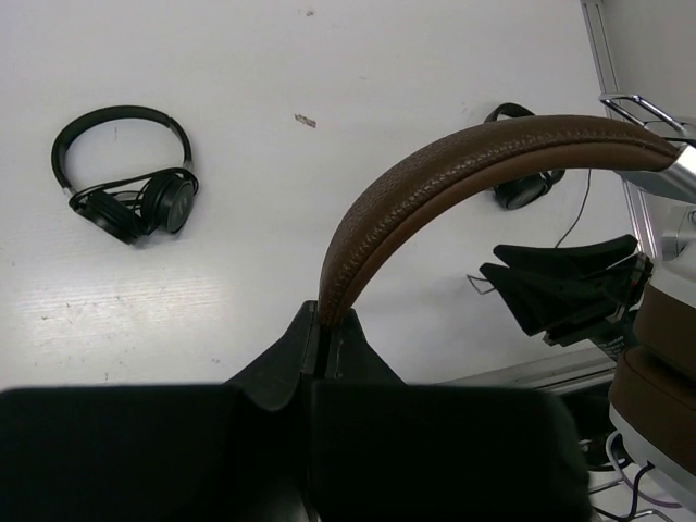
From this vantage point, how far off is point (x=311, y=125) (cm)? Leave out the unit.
59

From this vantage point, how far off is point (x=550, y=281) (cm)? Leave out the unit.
37

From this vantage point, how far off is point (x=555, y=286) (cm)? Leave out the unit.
37

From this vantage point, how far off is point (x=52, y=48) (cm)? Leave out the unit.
51

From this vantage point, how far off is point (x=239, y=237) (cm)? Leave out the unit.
54

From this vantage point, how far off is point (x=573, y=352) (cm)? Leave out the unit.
66

